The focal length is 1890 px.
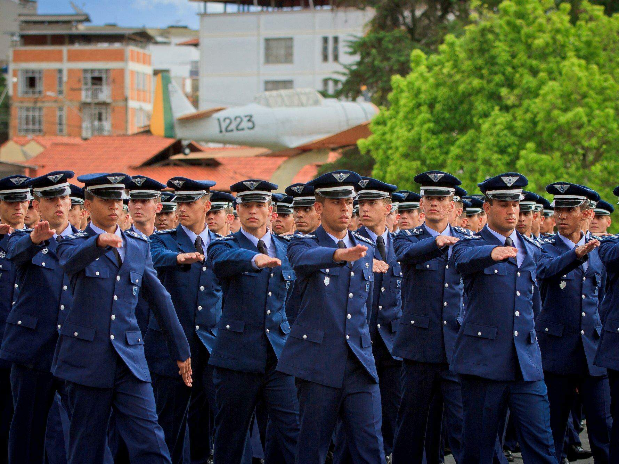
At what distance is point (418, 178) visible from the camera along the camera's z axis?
16.2 metres

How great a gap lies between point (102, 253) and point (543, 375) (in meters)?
4.16

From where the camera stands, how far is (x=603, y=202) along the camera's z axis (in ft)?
73.1

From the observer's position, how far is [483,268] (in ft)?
46.1

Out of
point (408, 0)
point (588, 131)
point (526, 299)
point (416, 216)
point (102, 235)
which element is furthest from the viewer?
point (408, 0)

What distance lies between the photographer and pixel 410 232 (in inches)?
679

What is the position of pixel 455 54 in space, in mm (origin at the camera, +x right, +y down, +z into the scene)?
(4053, -4926, 52572)

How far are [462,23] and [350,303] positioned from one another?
5503cm

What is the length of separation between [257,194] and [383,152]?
4197 cm

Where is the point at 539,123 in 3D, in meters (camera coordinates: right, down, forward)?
(5.69, -2.69, 46.84)

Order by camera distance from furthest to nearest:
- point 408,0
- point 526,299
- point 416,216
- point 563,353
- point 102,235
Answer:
1. point 408,0
2. point 416,216
3. point 563,353
4. point 526,299
5. point 102,235

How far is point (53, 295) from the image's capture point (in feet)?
50.1

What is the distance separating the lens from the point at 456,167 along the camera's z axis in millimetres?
50916

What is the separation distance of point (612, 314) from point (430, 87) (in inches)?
1509

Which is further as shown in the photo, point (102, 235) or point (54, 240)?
point (54, 240)

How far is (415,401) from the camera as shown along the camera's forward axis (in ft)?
52.5

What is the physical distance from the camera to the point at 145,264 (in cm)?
1379

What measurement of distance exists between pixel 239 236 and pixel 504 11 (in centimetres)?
3564

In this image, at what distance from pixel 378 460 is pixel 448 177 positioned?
143 inches

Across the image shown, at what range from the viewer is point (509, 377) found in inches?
548

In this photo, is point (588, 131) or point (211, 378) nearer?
point (211, 378)

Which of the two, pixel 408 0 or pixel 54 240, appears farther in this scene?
pixel 408 0

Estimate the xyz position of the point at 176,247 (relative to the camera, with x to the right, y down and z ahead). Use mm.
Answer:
(-1197, 142, 17038)
